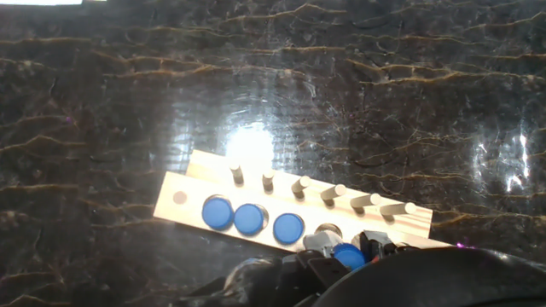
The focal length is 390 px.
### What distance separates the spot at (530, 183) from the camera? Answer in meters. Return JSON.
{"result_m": 0.392}

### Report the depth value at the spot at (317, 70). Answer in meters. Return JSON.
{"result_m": 0.396}

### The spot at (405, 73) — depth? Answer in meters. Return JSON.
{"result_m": 0.401}

